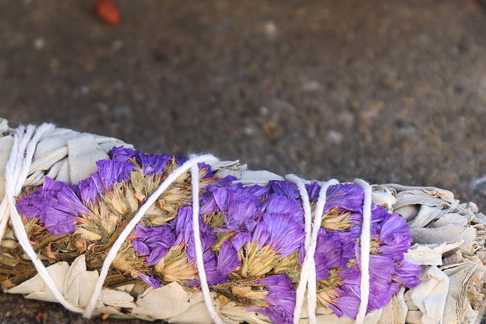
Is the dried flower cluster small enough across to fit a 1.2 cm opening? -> no
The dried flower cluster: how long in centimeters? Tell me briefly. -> I'd put the dried flower cluster at 7.5 cm.
